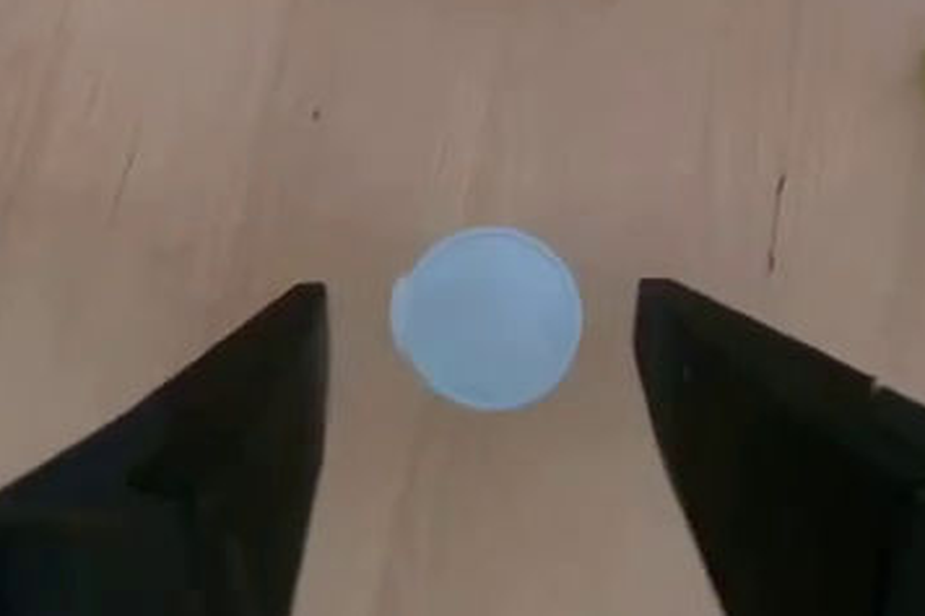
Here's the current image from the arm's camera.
**Question:** Along the approach vector, what's the offset from the TCP to the bottle at pixel x=484, y=315? Answer in a sentence.
**Answer:** That'd be 0.8 cm.

